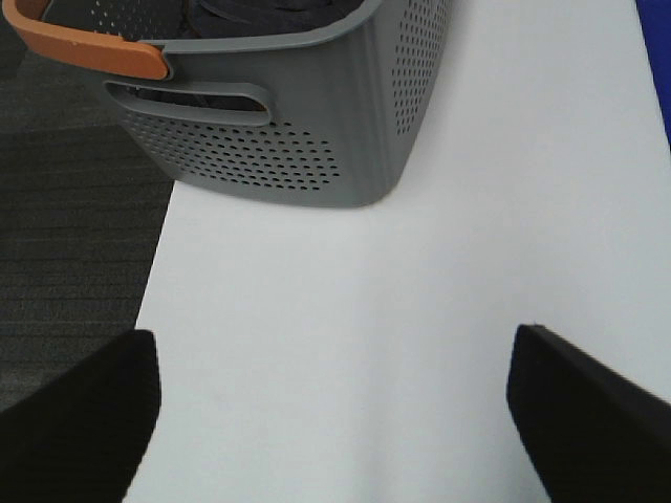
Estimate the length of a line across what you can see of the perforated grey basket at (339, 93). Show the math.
True size ~ 25.5 cm
Edges: (104, 103), (427, 103)
Size in the image = 427 - 104 = 323 px
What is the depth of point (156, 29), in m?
0.48
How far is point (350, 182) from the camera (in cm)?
39.6
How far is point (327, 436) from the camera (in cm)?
35.0
